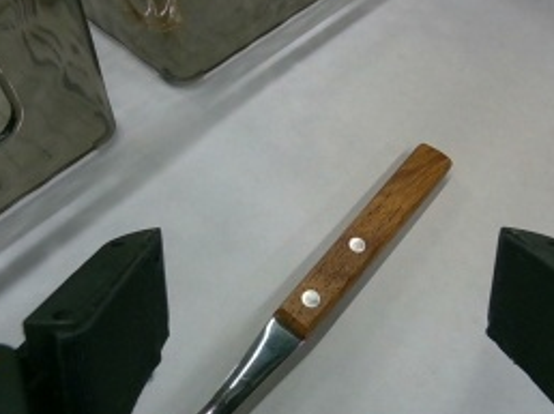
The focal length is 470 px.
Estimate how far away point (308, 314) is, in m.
0.146
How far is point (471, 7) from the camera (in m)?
0.261
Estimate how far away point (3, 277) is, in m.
0.153
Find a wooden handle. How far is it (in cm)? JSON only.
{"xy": [381, 217], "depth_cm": 16.9}
